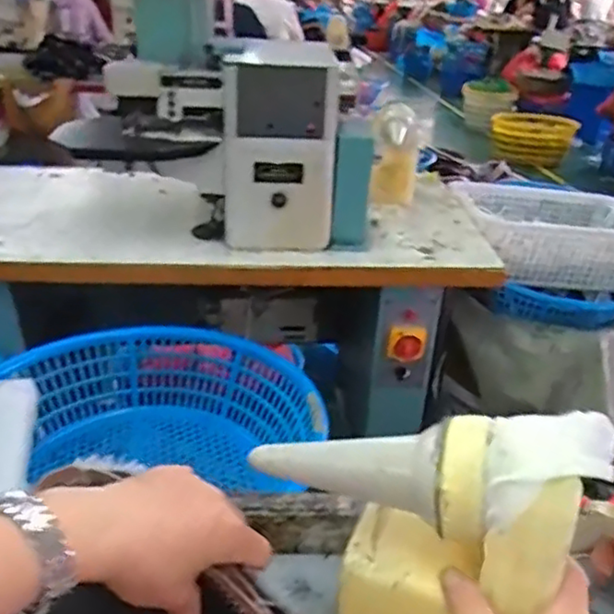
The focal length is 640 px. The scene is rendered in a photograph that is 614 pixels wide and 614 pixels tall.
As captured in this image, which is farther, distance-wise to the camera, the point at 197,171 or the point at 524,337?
the point at 524,337

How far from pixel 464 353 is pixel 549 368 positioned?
18.0 cm

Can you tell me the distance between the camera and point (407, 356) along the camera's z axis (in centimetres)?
125.3

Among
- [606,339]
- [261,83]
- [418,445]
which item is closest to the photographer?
[418,445]

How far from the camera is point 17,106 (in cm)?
262.0

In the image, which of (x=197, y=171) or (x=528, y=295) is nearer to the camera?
(x=197, y=171)

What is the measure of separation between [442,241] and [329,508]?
813mm

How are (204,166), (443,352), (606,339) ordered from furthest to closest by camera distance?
(443,352) → (606,339) → (204,166)

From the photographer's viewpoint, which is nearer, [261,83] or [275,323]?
[261,83]

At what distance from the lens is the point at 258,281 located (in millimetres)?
1179

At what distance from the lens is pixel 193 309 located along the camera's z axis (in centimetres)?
144.7

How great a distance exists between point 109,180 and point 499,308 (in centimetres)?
91.7

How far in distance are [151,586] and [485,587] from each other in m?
0.18

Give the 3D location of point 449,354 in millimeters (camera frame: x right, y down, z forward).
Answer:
(315, 105, 1416)

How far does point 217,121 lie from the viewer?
3.854 ft

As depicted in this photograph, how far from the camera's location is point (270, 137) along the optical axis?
3.529ft

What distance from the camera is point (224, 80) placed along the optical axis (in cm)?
106.9

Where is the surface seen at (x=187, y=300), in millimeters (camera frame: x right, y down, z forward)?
(-266, -15, 1426)

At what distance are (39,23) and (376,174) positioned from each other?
188.3 cm

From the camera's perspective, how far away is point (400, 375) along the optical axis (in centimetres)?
127.2

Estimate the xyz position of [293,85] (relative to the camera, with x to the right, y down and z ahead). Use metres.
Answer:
(-0.022, -0.357, 1.032)

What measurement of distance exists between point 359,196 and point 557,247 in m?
0.45

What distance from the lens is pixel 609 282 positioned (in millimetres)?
1360
